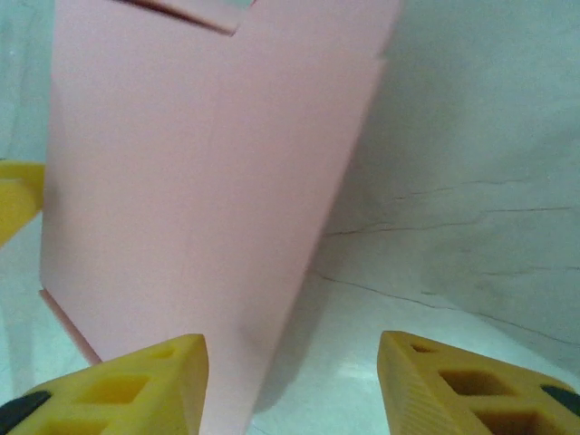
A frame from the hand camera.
[request] how much to move the arm left or right and up or down so it lines up with the pink paper box seen at (202, 144)
[reply] 2 centimeters left, 5 centimeters up.
